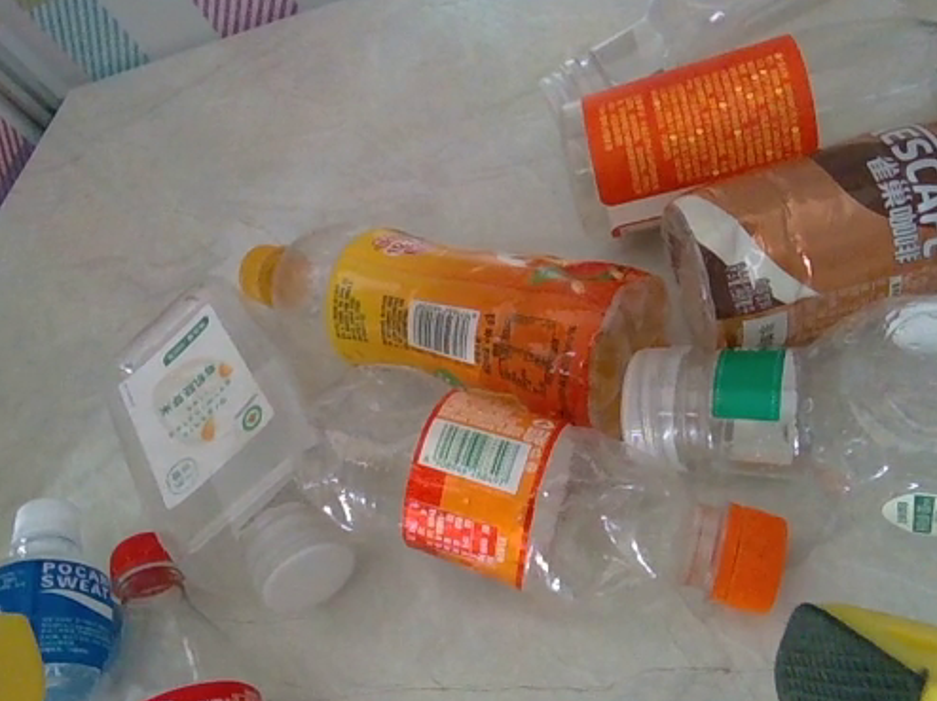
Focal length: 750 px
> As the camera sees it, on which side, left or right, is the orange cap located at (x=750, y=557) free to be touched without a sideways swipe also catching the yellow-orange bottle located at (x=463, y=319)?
right
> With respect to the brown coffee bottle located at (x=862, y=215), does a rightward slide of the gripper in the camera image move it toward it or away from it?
toward it
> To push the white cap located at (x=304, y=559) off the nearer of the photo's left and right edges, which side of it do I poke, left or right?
right
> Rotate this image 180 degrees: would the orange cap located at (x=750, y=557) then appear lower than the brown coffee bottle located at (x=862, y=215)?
no
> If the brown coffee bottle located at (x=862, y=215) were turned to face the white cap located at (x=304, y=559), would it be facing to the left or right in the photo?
left
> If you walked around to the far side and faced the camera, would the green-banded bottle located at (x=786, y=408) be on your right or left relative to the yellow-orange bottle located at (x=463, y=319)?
left
